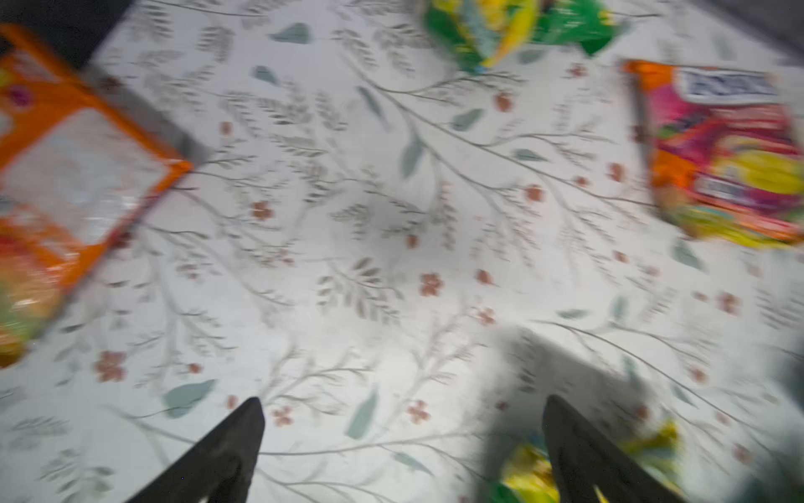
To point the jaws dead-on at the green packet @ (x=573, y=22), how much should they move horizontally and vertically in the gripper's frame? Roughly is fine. To line the gripper up with the green packet @ (x=573, y=22) in its own frame, it should move 12 centimeters right and 13 centimeters up.
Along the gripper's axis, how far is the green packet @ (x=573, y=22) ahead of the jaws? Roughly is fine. 19 centimeters.
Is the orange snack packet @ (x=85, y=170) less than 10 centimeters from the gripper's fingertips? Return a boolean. False
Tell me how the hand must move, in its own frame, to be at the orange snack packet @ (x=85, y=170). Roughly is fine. Go 19 centimeters left, 5 centimeters up and 11 centimeters forward.
